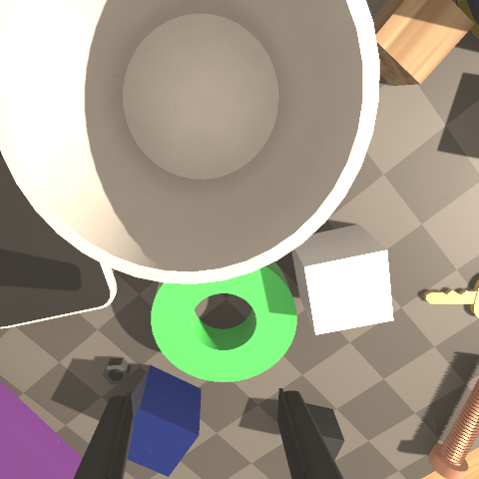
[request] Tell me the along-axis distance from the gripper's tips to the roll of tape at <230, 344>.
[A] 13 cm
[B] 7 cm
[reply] B
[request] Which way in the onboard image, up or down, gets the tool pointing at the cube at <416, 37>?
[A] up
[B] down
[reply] A
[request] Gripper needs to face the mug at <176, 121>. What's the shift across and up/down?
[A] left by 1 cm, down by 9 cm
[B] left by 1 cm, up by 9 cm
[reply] B
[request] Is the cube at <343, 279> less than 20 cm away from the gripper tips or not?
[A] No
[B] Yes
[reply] B
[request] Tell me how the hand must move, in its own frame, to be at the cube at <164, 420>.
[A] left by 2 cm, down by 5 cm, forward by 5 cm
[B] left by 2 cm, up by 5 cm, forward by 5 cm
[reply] A
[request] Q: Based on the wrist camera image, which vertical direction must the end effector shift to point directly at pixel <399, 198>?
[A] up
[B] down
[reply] A
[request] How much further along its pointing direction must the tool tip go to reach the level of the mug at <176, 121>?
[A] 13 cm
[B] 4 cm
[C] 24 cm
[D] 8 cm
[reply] D
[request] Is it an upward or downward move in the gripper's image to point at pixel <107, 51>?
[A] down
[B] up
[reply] B
